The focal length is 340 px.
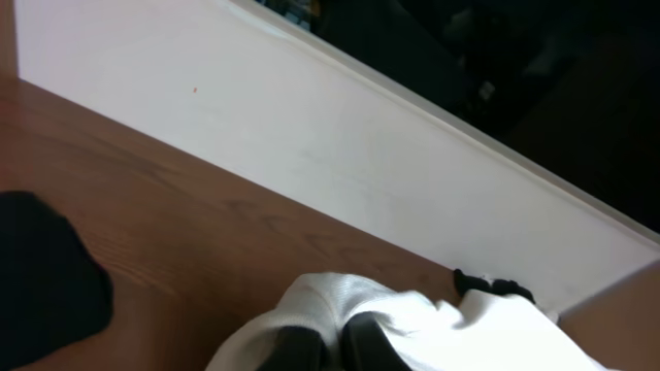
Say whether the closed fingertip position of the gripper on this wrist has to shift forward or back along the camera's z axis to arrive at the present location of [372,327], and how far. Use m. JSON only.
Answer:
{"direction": "back", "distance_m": 0.027}

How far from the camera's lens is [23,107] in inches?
26.66

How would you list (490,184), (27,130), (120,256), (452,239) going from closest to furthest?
(120,256) < (27,130) < (490,184) < (452,239)

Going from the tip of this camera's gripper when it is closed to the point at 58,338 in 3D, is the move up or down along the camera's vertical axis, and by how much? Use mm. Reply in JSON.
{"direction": "down", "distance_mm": 168}

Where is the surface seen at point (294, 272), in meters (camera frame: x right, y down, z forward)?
(-0.081, 0.184, 0.712)

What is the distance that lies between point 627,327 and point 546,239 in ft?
1.04

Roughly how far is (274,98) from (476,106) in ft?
2.35

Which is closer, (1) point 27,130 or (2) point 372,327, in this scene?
(2) point 372,327

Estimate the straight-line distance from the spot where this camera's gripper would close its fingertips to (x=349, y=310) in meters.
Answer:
0.02

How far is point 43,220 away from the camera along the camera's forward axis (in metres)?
0.49

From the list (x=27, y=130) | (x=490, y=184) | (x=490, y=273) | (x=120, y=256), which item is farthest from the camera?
(x=490, y=273)

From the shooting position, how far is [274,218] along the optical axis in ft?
2.60

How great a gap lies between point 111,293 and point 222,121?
403 millimetres

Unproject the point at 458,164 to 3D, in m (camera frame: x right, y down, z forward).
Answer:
(0.291, -0.050, 0.773)

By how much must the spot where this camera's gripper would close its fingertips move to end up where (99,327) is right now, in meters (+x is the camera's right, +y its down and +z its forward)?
(-0.328, 0.166, 0.373)

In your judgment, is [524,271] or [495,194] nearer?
[495,194]

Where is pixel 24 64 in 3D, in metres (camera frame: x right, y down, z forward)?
(-0.658, -0.260, 0.709)

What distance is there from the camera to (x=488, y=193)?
81.5 centimetres

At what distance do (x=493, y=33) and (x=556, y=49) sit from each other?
21.2cm

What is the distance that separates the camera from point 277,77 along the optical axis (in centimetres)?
68.4

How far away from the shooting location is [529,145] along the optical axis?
1178mm

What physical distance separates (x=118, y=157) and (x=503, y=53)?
109.5cm

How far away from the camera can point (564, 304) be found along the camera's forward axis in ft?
3.42

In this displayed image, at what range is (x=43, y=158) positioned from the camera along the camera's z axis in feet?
2.04

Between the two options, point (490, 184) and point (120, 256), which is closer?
point (120, 256)

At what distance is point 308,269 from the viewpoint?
2.419 ft

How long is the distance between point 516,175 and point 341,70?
47.7 centimetres
